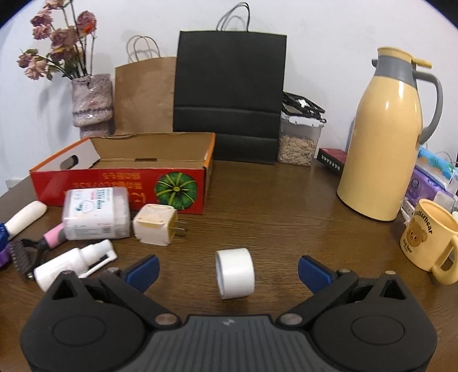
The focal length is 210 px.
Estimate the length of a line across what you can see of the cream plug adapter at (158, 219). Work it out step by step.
True span ≈ 5.0 cm
Edge pixels: (156, 245), (160, 204)
Span in the image = √((160 − 156)² + (245 − 204)²) = 41 px
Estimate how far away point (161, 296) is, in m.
0.182
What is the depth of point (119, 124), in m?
0.542
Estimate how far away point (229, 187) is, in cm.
38.5
